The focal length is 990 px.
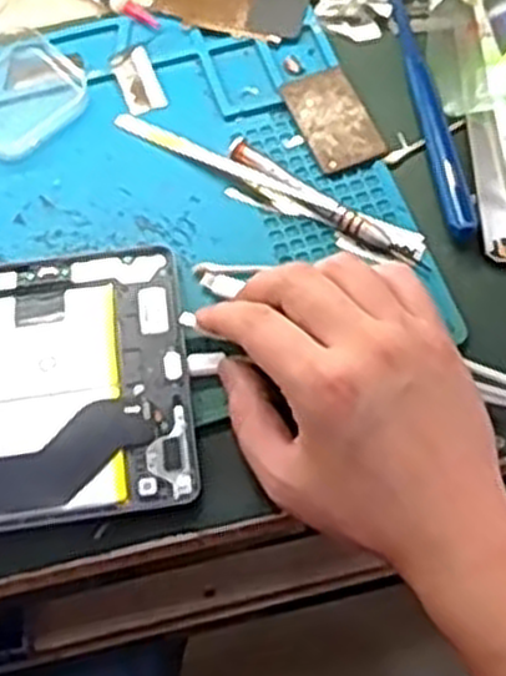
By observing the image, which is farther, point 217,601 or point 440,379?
point 217,601

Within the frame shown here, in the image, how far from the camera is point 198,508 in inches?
16.54

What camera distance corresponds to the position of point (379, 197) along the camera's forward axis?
1.603 ft

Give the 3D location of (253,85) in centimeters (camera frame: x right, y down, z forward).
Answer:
(0.0, -13.6, 52.4)

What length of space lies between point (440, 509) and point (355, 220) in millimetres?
157

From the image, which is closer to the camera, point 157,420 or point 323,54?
point 157,420

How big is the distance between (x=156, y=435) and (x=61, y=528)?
0.054m

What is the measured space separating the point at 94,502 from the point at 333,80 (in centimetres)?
25.3

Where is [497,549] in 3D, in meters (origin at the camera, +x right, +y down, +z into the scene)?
(0.093, 0.079, 0.379)

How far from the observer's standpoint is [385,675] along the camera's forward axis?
1.076 m

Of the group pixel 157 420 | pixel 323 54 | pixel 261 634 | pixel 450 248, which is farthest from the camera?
pixel 261 634

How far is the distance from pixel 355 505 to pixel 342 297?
0.082m

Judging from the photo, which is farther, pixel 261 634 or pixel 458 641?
pixel 261 634

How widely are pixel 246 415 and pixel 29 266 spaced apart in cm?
13.4

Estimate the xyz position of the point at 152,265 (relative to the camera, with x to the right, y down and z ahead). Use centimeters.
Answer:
(-4.7, -3.5, 46.8)

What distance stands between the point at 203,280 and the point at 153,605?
0.196 metres

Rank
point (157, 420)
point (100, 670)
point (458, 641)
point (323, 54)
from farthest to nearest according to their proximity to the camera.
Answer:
point (100, 670) > point (323, 54) > point (157, 420) > point (458, 641)

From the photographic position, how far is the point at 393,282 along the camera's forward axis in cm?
41.7

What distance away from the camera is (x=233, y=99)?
0.519 m

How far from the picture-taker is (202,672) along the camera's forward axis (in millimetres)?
1033

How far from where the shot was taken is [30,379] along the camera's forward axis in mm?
440

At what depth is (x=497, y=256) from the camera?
469 millimetres

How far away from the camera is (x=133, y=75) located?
0.524 m
